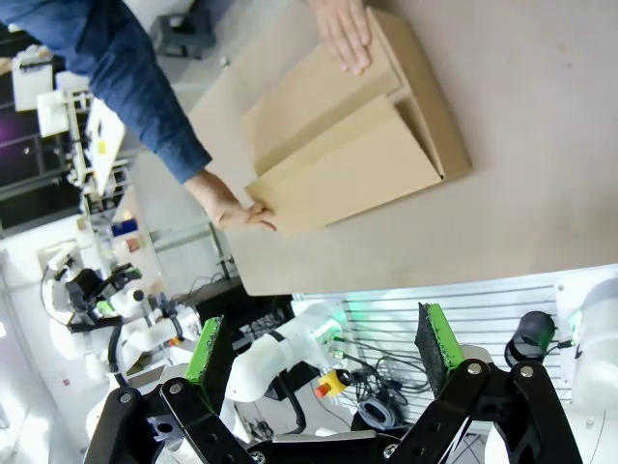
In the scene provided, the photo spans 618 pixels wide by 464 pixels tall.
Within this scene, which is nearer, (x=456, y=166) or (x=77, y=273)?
(x=456, y=166)

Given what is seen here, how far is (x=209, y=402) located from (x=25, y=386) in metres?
4.154

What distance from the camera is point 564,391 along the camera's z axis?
1.741 ft

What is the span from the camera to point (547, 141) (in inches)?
14.59

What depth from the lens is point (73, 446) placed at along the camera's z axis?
318.5cm

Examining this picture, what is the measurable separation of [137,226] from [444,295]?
155.1cm

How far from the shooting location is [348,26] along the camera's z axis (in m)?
0.402

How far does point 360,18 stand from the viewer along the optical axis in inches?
15.46

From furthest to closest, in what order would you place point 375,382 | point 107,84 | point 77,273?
point 375,382
point 77,273
point 107,84

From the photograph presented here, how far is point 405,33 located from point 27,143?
5192mm

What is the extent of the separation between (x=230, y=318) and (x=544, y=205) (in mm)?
1848

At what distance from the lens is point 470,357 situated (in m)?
0.108

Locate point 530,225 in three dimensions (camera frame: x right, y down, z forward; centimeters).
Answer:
(30.7, -1.8, 42.3)

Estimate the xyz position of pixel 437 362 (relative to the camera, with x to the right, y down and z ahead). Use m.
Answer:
(0.046, 0.045, 0.117)

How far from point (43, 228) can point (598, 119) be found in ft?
17.623

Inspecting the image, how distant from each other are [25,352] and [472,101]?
190.27 inches

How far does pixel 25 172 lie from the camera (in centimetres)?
368.3

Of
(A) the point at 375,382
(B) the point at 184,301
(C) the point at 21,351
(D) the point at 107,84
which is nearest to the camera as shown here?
(D) the point at 107,84

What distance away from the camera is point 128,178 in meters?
4.088

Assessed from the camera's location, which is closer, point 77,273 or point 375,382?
point 77,273

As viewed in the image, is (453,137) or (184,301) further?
(184,301)

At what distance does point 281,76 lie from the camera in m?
0.680

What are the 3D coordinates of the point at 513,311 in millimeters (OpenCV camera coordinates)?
(405, 146, 611)
